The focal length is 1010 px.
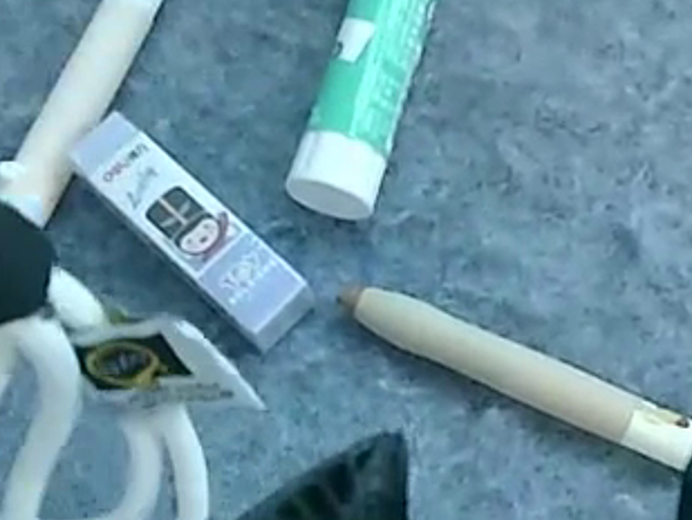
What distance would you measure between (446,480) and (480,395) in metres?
0.020

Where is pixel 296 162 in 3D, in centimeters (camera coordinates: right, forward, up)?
(-1.1, 22.4, 2.1)

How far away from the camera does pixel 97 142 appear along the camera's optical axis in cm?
23.0

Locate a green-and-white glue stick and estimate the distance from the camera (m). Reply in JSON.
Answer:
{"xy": [377, 43], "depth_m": 0.227}

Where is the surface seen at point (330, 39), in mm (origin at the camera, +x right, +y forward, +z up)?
(-4, 250, 54)

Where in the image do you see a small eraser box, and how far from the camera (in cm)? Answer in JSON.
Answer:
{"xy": [193, 227], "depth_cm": 22.1}

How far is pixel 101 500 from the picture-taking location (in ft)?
0.712

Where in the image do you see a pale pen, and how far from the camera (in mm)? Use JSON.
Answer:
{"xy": [75, 99], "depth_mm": 240}

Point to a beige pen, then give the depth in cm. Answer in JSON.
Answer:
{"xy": [610, 397], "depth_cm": 20.6}

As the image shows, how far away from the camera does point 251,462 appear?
21.7 centimetres

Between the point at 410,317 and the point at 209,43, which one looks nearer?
the point at 410,317

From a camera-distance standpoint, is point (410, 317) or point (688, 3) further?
point (688, 3)

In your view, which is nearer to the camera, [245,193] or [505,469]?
[505,469]

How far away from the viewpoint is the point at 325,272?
0.230 metres

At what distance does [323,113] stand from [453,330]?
56mm

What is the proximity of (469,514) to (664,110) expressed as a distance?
107 millimetres

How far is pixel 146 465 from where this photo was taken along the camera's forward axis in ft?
0.621

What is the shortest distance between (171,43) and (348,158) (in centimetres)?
6.2

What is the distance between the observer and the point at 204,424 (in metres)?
0.220

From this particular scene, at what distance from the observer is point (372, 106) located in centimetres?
22.3

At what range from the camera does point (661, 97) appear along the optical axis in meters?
0.238
